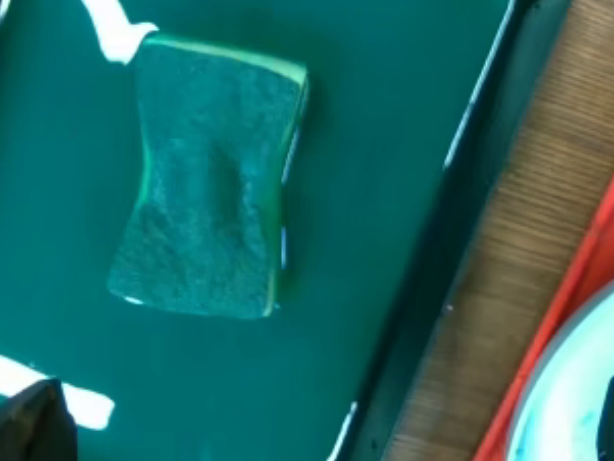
1. longest dimension the sponge at [213, 178]
I need it in inches. Tell me briefly.
3.5 inches.
2. width check, the sponge at [213, 178] vs 1 inch: is it wider
Answer yes or no.
yes
3. Compute the norm of the vector from the dark green tray at [380, 56] to the sponge at [213, 178]. I need it in inches. Tell me briefly.
About 2.9 inches, straight-line.
